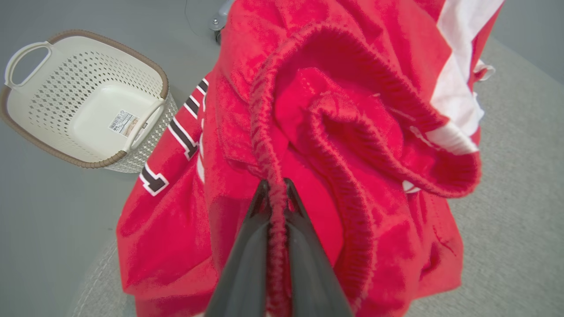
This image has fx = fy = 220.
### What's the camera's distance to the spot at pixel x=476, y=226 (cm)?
~15.6 cm

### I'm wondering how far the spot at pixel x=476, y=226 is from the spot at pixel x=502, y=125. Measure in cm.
~10.8 cm

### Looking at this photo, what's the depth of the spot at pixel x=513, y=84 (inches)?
~8.6 in

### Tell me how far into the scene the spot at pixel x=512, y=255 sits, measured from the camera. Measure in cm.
~15.1 cm

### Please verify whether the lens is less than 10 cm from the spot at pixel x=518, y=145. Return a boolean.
False

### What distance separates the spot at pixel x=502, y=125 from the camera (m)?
~0.192 m

